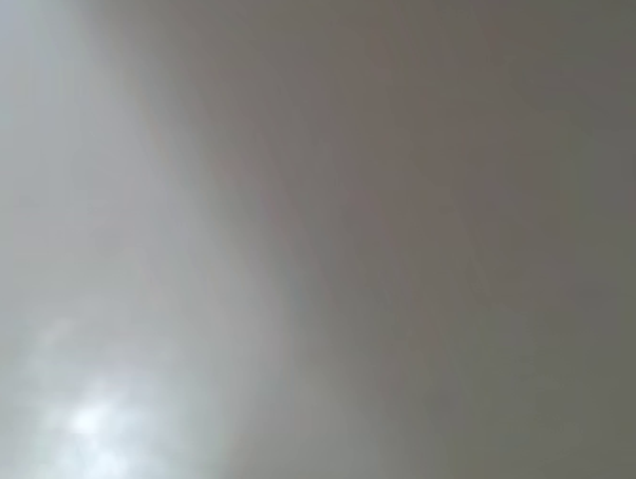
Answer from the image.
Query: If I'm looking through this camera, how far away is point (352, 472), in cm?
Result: 6.7
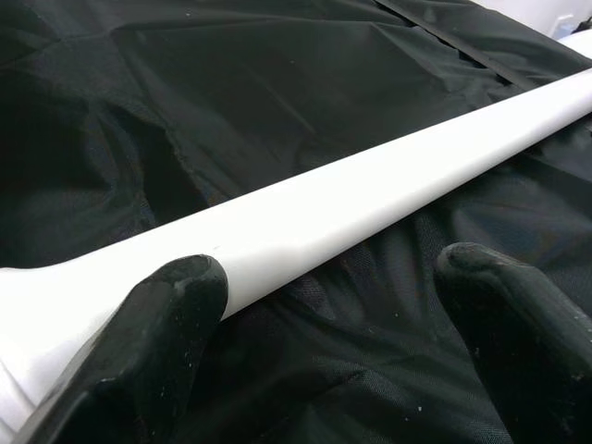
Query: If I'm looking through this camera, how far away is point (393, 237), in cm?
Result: 18.2
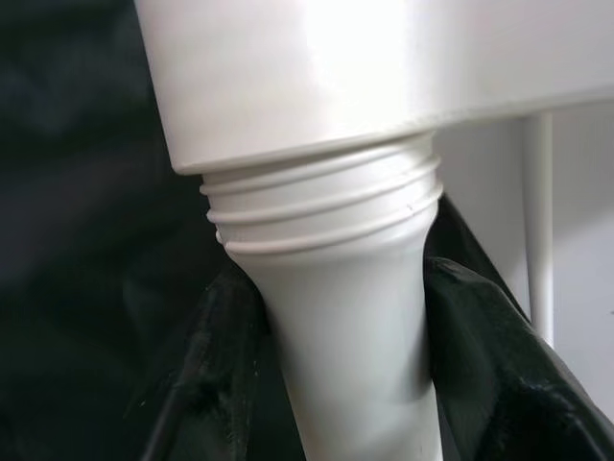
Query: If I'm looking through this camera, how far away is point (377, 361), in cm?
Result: 7.4
